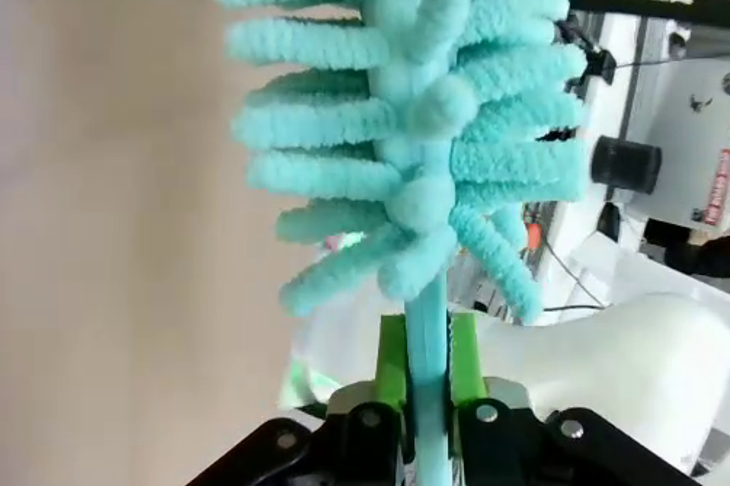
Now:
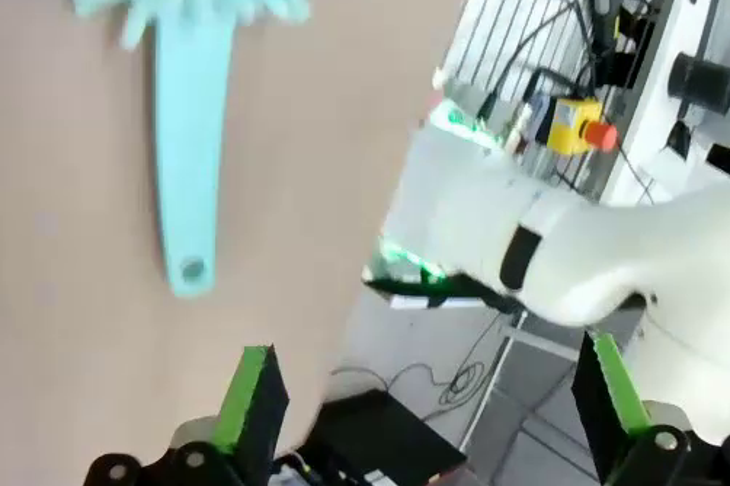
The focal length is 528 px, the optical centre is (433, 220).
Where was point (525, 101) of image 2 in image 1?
hidden
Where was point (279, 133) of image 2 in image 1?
[159, 309]
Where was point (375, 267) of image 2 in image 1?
[303, 393]
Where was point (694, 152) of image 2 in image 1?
[629, 228]
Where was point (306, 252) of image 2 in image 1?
[205, 411]
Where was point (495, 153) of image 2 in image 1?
hidden
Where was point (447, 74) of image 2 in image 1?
hidden
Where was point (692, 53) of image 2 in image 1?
[614, 133]
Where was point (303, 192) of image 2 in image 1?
[192, 359]
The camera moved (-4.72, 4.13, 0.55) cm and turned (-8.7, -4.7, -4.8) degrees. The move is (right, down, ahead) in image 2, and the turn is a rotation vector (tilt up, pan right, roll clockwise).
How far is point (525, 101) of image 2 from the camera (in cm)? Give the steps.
Match in image 1: hidden, so can't triangulate
Estimated depth ≈ 64.3 cm
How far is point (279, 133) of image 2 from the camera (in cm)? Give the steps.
Match in image 1: (159, 309)
Lens distortion: too large to triangulate
Estimated depth ≈ 26.0 cm
